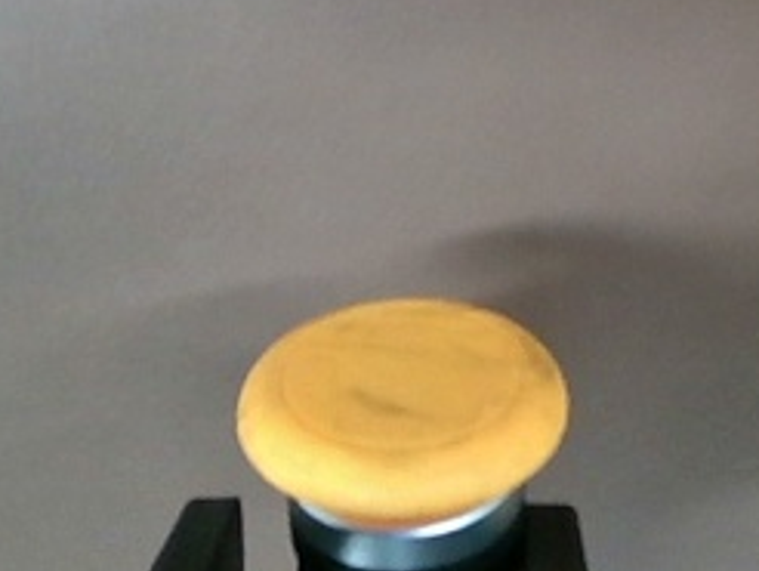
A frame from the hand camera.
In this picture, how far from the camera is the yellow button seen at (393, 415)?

5.6 inches

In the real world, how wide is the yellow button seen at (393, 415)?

1.6 inches

